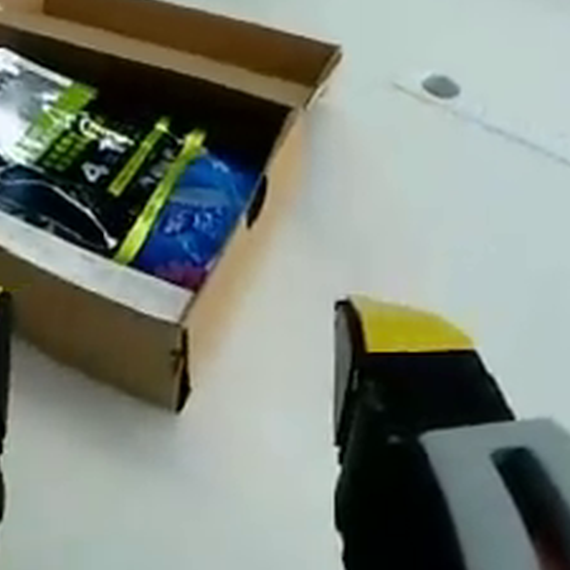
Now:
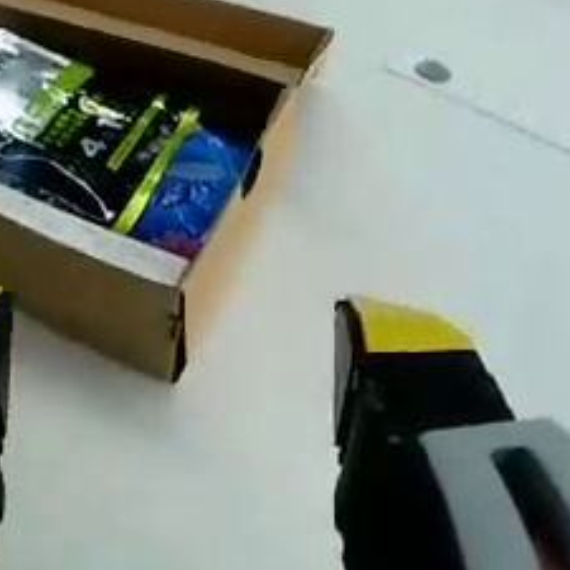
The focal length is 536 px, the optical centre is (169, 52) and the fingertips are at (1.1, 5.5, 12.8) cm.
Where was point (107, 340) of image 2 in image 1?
[108, 369]
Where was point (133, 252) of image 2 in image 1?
[135, 284]
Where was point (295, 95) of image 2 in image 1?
[302, 117]
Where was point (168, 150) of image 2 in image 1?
[172, 175]
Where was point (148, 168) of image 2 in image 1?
[151, 193]
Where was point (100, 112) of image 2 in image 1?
[102, 135]
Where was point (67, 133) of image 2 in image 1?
[68, 157]
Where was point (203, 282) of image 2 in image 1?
[207, 313]
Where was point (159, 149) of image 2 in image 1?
[162, 174]
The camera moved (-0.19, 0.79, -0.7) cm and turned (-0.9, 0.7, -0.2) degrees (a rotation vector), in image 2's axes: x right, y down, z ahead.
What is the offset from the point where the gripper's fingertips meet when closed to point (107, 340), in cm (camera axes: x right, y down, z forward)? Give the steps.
Match in image 1: (108, 369)
Lens distortion: too large to triangulate
Depth by eye ≈ 23.1 cm
Right of the camera ≈ -3.0 cm
Down from the camera ≈ 13.9 cm
From the fingertips = (right, down, depth) − fingertips = (-3.0, 13.9, 23.1) − (1.1, 5.5, 12.8) = (-4.1, 8.4, 10.3) cm
Would the fingertips close on that exact spot? no
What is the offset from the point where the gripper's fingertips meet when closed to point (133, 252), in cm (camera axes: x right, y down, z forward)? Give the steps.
Match in image 1: (135, 284)
Lens distortion: too large to triangulate
Depth by eye ≈ 22.4 cm
Right of the camera ≈ -1.6 cm
Down from the camera ≈ 8.8 cm
From the fingertips = (right, down, depth) − fingertips = (-1.6, 8.8, 22.4) − (1.1, 5.5, 12.8) = (-2.7, 3.3, 9.6) cm
Would the fingertips close on that exact spot? no
